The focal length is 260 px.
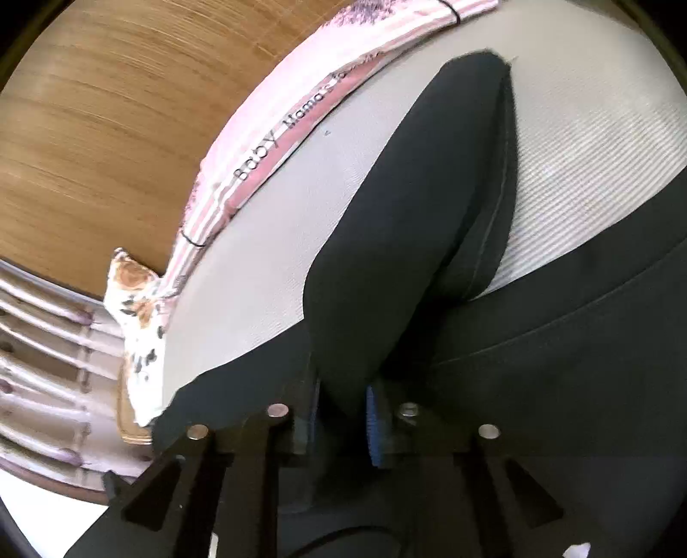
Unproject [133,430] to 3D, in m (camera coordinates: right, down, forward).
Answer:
(-0.836, 0.556, 0.705)

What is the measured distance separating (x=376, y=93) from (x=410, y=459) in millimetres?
345

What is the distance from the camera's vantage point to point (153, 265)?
2.472 ft

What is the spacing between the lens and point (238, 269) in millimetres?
354

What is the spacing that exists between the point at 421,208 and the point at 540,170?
0.085m

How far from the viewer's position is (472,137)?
11.7cm

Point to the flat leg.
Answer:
(580, 365)

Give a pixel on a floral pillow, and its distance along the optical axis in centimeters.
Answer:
(142, 309), 75.1 centimeters

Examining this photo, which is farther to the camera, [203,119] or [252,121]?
[203,119]

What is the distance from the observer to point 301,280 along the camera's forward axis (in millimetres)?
237

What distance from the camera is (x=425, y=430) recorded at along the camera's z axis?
6.8cm

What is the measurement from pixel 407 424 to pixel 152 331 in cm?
93.7

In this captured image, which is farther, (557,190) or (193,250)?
(193,250)

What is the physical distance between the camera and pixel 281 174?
352 mm

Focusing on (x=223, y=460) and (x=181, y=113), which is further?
(x=181, y=113)

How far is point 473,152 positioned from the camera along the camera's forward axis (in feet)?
0.383

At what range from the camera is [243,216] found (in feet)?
1.323

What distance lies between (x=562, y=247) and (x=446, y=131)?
3.52 inches

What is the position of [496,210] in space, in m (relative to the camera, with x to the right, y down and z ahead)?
(0.080, -0.042, 0.116)
